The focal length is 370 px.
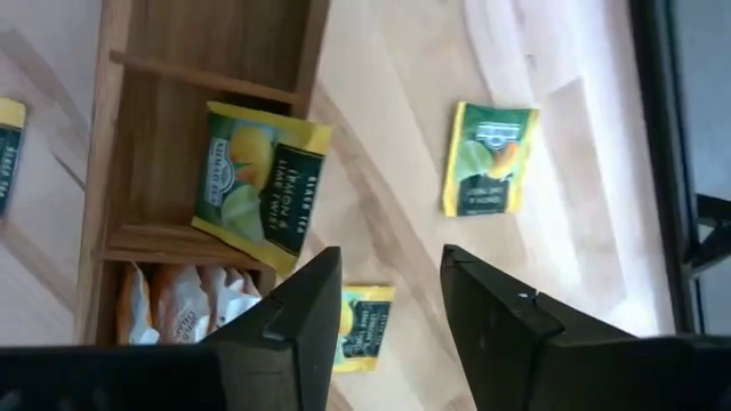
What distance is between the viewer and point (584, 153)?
0.287 metres

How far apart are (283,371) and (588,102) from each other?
11.96 inches

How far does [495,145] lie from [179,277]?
0.667ft

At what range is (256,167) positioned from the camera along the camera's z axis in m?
0.164

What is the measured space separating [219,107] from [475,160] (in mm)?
161

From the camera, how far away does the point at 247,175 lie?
16.7 cm

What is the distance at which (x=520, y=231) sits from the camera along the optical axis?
28.4 centimetres

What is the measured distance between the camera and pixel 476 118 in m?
0.240

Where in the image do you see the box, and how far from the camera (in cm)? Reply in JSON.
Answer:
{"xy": [159, 154], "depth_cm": 18.2}

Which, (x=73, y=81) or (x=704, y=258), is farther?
(x=704, y=258)

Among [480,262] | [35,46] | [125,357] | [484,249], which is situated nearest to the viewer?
[125,357]

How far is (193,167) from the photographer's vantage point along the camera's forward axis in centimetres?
18.9

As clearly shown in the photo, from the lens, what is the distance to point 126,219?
0.176 m

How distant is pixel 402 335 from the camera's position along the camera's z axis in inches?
10.68

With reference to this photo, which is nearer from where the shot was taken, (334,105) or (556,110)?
(334,105)

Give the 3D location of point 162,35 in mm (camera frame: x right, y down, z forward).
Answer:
(-92, -77, 169)

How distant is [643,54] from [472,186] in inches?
6.76

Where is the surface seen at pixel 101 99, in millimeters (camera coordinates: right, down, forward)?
(-96, -38, 135)
